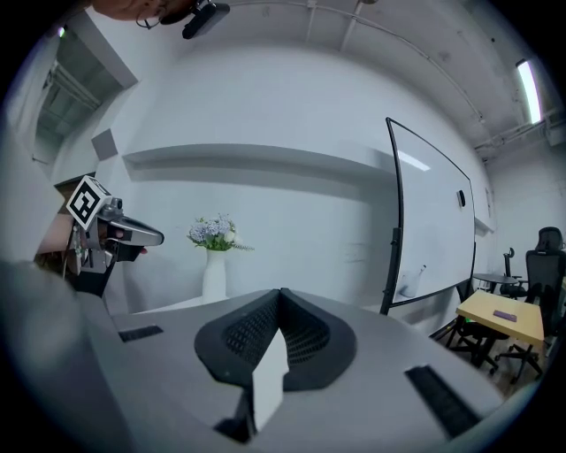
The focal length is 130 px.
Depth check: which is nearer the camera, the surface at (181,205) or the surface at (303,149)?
the surface at (303,149)
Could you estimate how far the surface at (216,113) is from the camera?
0.561 m
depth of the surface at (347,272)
0.716 m
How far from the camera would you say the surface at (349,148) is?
0.592 m
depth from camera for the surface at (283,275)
0.695 m
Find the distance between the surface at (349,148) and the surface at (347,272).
0.686 m
